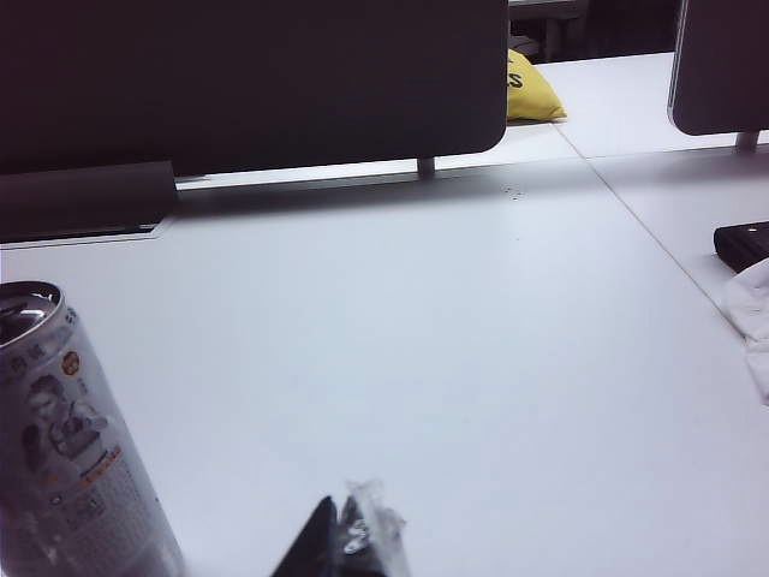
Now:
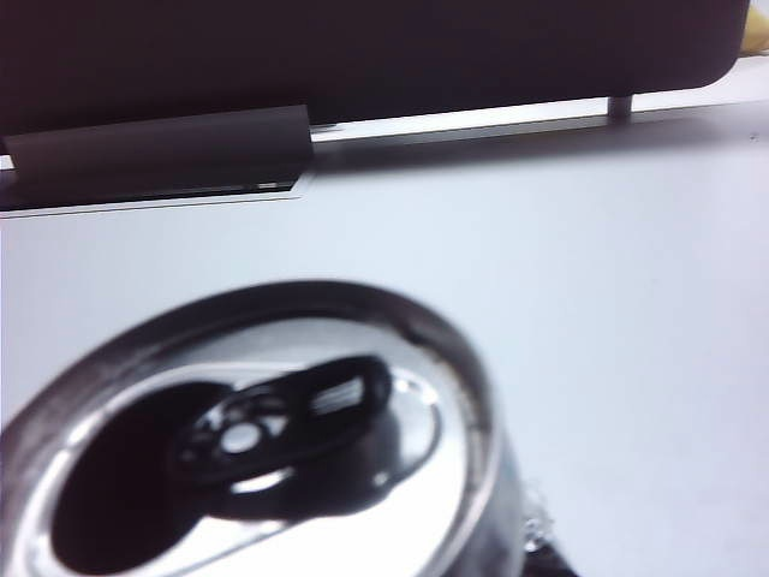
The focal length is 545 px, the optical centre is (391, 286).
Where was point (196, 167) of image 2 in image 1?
[74, 211]
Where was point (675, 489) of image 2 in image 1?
[340, 425]
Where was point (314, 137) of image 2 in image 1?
[180, 186]
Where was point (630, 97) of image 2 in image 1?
[432, 159]
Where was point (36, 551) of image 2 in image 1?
out of view
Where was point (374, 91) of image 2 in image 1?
[228, 150]
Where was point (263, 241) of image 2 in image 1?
[119, 274]
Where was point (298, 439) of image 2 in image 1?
hidden
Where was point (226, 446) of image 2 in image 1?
hidden
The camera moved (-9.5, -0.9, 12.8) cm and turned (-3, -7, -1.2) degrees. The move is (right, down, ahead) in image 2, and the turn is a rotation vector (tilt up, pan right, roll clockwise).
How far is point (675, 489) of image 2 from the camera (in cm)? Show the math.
Same point in image 1: (340, 425)
Lens distortion: small
Without the rotation = (340, 425) rotated by (3, 7, 1.2) degrees = (404, 394)
Disparity in x = 404 − 675 = -271 px
Pixels from centre = 404 − 391 = 13 px
Depth = (focal length × move right − pixels from centre × move ahead) / disparity = (545 × (-9.5) − 13 × 12.8) / (-271) = (-5177.5 − 166.4) / (-271) = -5343.9 / (-271) = 19.7 cm
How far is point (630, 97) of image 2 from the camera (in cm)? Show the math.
Same point in image 1: (432, 159)
Lens distortion: small
Without the rotation = (432, 159) rotated by (3, 7, 1.2) degrees = (504, 128)
Disparity in x = 504 − 630 = -126 px
Pixels from centre = 504 − 391 = 113 px
Depth = (focal length × move right − pixels from centre × move ahead) / disparity = (545 × (-9.5) − 113 × 12.8) / (-126) = (-5177.5 − 1446.4) / (-126) = -6623.9 / (-126) = 52.6 cm
